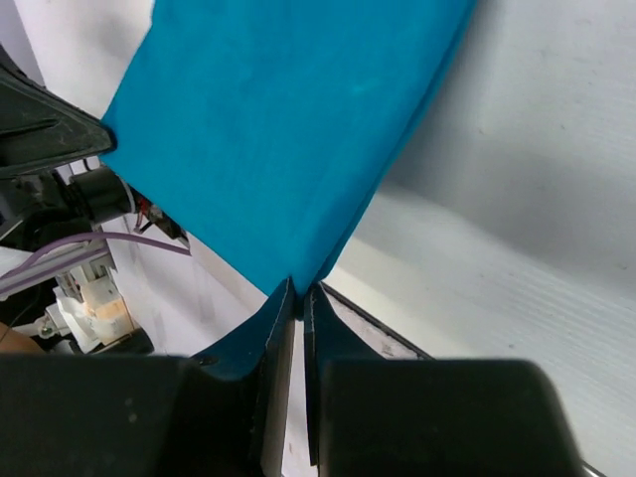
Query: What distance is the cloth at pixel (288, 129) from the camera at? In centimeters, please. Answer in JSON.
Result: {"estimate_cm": 19.2}
